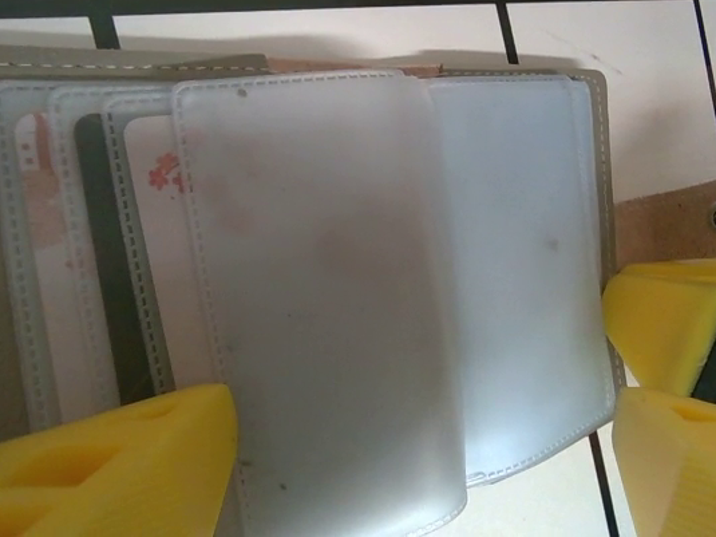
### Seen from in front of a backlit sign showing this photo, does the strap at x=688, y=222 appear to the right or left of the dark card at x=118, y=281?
Right.

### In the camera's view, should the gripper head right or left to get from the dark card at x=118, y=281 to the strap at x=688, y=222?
Right.

